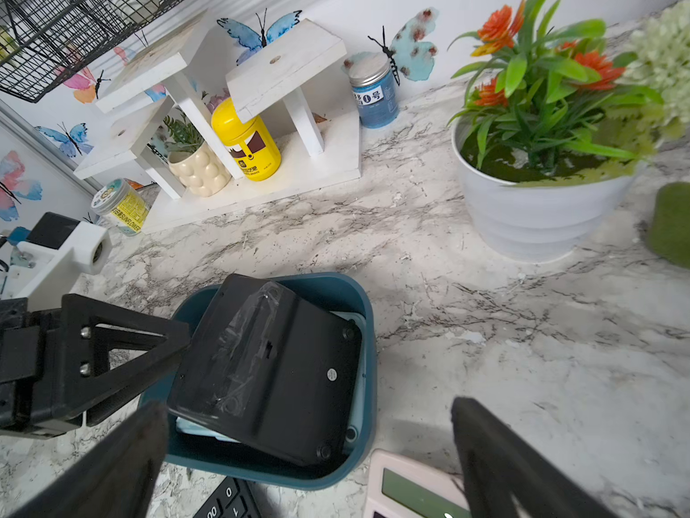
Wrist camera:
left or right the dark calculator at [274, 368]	Left.
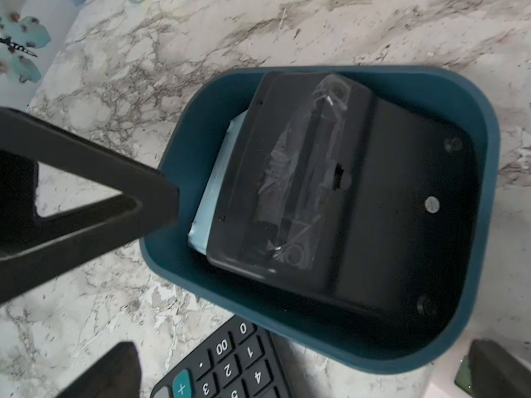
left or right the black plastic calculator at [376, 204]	Right.
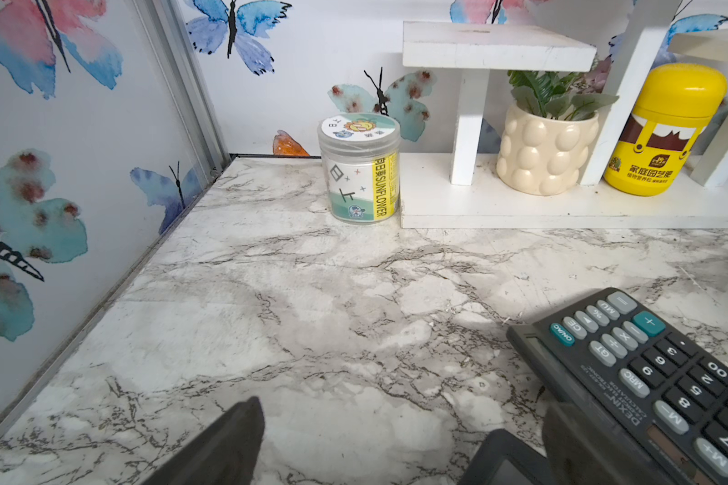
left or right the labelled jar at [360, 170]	Left.
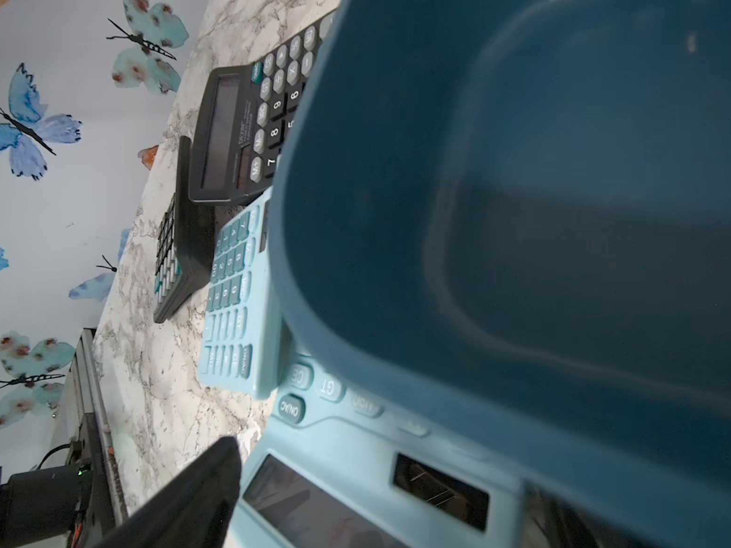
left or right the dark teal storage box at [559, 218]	Right.
